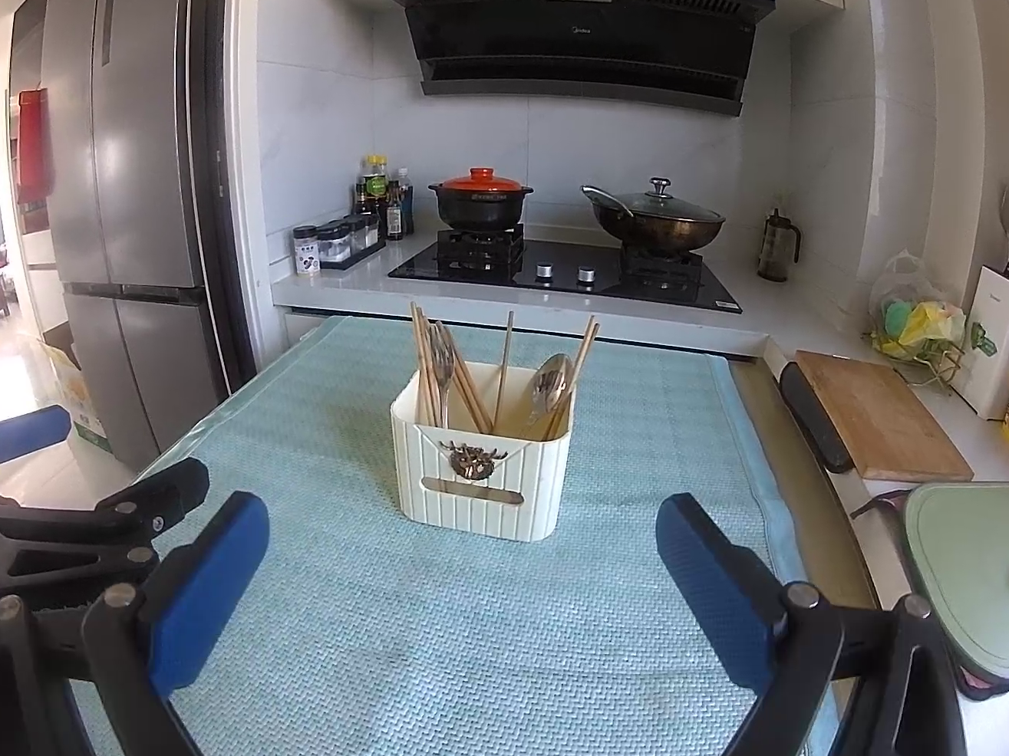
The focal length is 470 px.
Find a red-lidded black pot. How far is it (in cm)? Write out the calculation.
Location: (478, 203)
Endpoints: (437, 200), (523, 200)
Span in pixels = 523 - 437 = 86 px
Physical span ≈ 20.3 cm
Distance = focal length * physical span / span in pixels = 470 * 20.3 / 86 = 110.9 cm
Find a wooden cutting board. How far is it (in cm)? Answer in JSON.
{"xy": [858, 390], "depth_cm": 50.5}
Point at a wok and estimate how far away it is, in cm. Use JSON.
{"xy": [661, 224], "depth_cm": 88.6}
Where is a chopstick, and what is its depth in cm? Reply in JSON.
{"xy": [499, 382], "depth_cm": 49.8}
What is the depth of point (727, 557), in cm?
8.4
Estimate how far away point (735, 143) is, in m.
1.076
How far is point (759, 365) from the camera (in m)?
0.750
